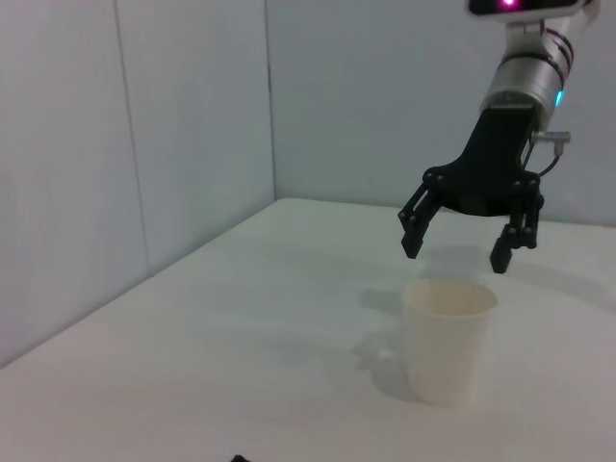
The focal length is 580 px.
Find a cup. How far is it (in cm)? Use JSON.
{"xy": [439, 377], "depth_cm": 43.5}
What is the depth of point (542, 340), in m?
0.54
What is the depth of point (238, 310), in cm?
59.4
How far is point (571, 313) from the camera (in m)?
0.59
